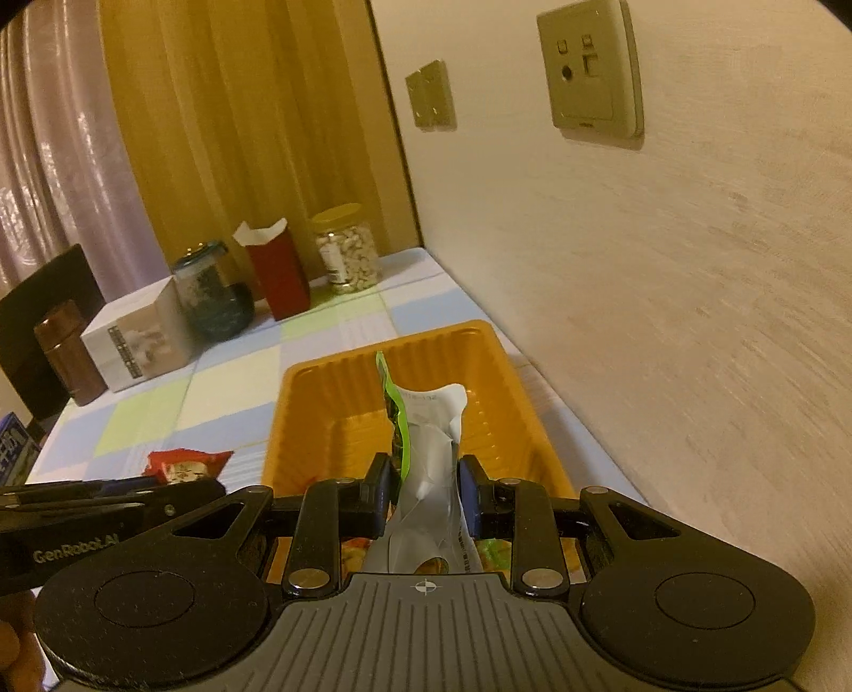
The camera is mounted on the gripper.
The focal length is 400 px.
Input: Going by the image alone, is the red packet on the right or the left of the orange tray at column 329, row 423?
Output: left
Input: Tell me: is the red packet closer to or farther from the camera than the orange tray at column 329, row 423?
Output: closer
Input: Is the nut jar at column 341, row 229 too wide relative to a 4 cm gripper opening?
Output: Yes.
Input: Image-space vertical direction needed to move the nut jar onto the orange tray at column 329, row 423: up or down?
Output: down
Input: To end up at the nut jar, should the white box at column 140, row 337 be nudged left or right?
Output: right
